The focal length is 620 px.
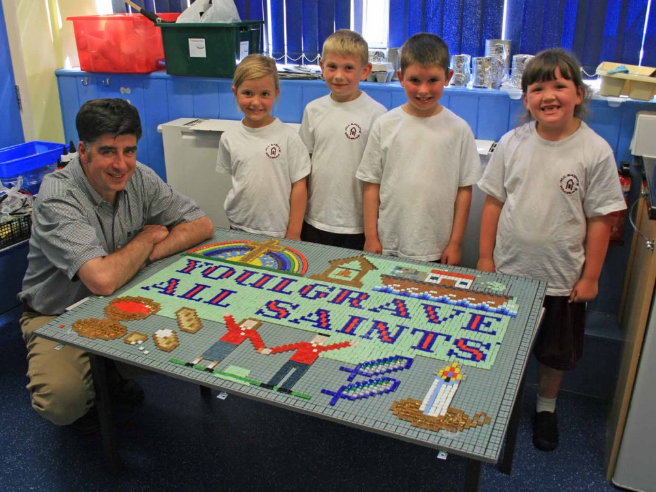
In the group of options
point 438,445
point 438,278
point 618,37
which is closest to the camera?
point 438,445

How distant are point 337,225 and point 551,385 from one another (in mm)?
956

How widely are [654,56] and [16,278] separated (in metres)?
2.82

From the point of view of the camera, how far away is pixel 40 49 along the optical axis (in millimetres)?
3356

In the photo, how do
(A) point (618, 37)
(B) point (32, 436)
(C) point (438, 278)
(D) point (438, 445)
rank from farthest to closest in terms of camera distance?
(A) point (618, 37), (B) point (32, 436), (C) point (438, 278), (D) point (438, 445)

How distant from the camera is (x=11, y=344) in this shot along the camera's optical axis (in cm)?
273

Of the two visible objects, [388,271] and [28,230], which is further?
[28,230]

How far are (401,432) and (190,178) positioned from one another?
2.25 m

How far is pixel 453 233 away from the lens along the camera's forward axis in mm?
2160

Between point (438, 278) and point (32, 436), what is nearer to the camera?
point (438, 278)

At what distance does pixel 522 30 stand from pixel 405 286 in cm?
160

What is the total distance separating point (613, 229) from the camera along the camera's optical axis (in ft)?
8.03

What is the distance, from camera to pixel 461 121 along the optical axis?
2.11 m

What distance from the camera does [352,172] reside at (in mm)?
2314

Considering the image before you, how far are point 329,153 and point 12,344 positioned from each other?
5.44 feet

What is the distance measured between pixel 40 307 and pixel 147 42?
70.3 inches

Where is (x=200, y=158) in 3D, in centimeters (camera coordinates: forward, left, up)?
(309, 64, 44)

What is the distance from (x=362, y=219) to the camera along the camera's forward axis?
2.38m

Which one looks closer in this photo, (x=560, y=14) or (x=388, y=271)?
(x=388, y=271)

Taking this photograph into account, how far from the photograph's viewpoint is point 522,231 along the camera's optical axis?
195cm

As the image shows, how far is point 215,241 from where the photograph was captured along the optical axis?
2084mm

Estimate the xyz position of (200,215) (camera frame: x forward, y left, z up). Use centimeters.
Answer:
(211, 44, 10)

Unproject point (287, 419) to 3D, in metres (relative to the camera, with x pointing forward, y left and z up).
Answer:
(2.22, 0.15, -0.63)
